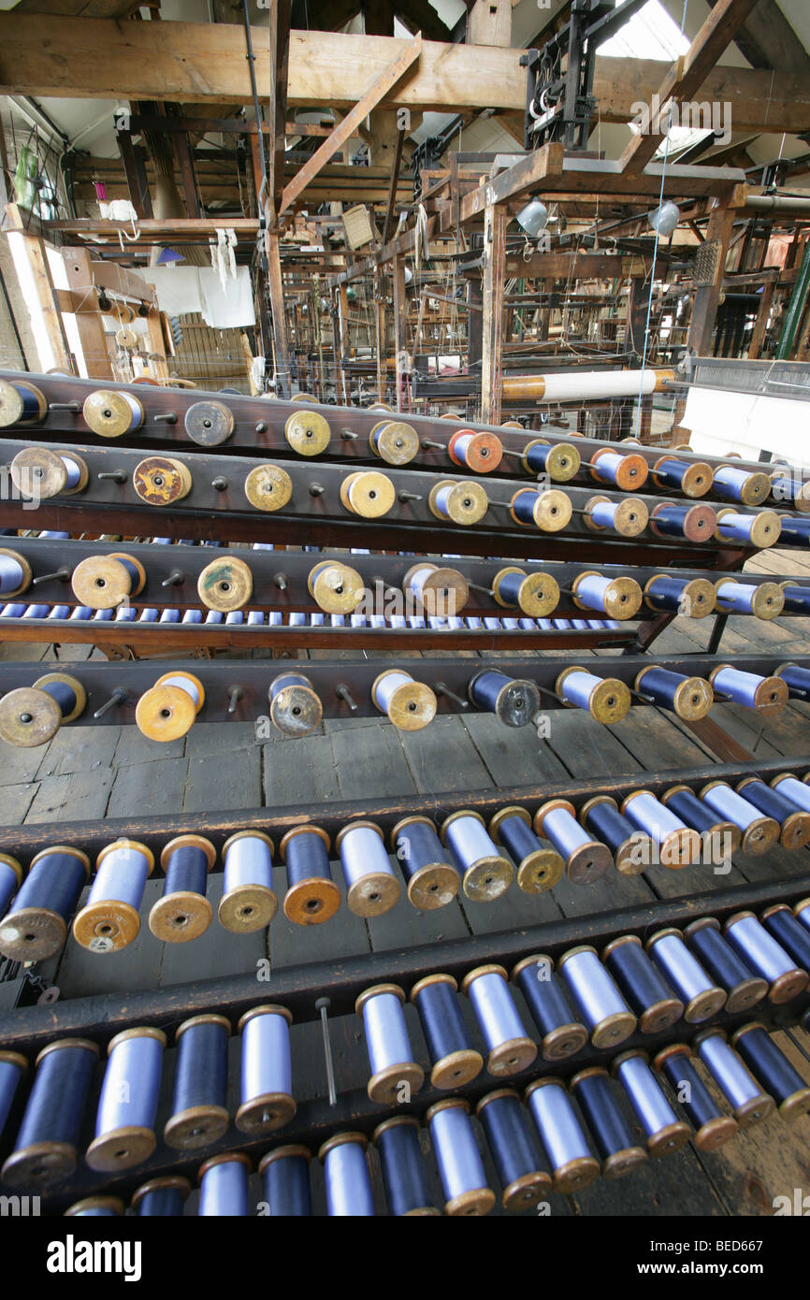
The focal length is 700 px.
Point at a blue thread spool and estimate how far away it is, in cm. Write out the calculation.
Position in the image: (127, 1102)
Edges: (110, 1173), (143, 1027)
Apparent size = sqrt((143 - 110)^2 + (1173 - 1027)^2) = 150 px
Real size ≈ 11.2 cm
Depth = focal length * real size / apparent size = 700 * 11.2 / 150 = 52.3 cm
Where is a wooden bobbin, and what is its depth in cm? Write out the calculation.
Position in the image: (182, 903)
Edges: (174, 943), (194, 835)
Apparent size = sqrt((194 - 174)^2 + (943 - 835)^2) = 110 px
Real size ≈ 9.3 cm
Depth = focal length * real size / apparent size = 700 * 9.3 / 110 = 59.2 cm
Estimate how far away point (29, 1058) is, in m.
0.564
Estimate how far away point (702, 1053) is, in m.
0.684
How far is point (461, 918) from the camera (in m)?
0.845
